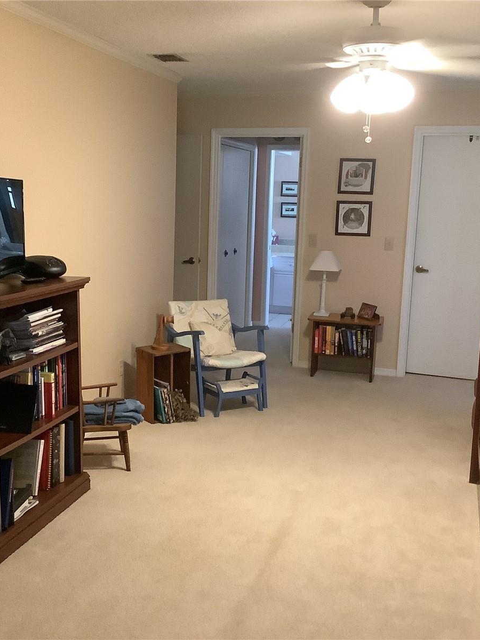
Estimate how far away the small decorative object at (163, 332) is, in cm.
522.9
